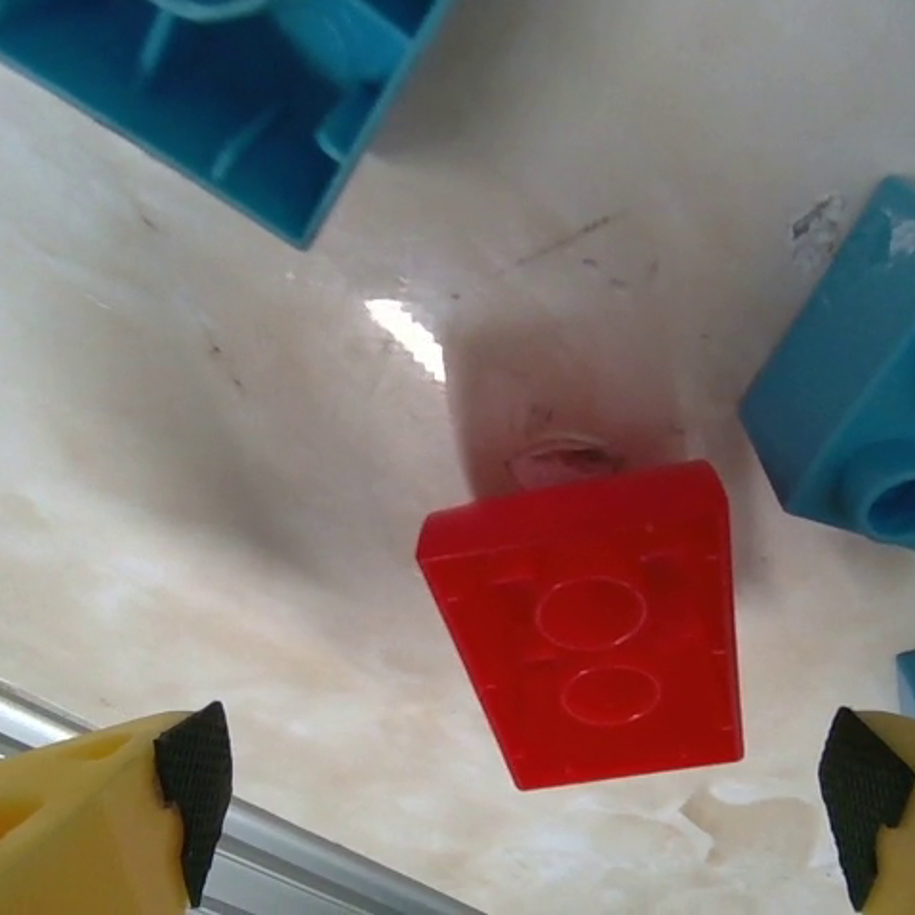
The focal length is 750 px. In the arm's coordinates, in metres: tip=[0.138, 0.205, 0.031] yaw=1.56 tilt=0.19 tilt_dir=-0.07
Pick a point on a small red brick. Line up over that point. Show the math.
Small red brick: at (588, 622)
Spot straight below the gripper: (523, 724)
Offset right in the image ≈ 0.007 m
Offset up in the image ≈ 0.018 m
Image right, in the arm's axes = (cos(yaw), sin(yaw)) = (cos(1.56), sin(1.56)) = (0.011, 1.000)
Image up, in the arm's axes = (-sin(yaw), cos(yaw)) = (-1.000, 0.011)
Move = offset right · image right + offset up · image up = 0.007 · (0.011, 1.000) + 0.018 · (-1.000, 0.011) = (-0.018, 0.007) m
Target = tip + move = (0.138, 0.205) + (-0.018, 0.007) = (0.120, 0.212) m
Distance to move = √((-0.018)² + 0.007²) = 0.019 m
Lined up before the move (within 0.02 m)? 0.019 < 0.02, so yes
